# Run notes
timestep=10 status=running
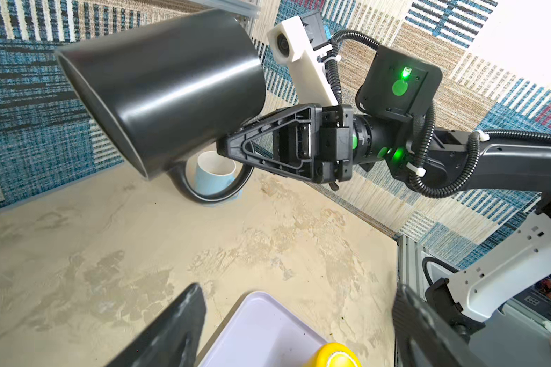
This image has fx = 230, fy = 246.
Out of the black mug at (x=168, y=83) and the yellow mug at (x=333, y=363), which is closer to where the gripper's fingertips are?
The black mug.
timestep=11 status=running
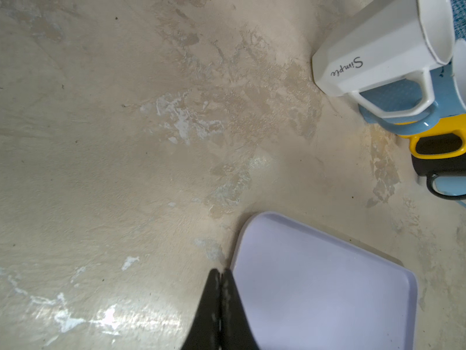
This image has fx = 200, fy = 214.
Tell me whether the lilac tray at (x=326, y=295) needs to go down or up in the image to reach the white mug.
Up.
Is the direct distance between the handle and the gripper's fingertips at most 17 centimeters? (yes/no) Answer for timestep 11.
No.
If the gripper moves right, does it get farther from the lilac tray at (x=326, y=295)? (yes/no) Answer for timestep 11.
No.
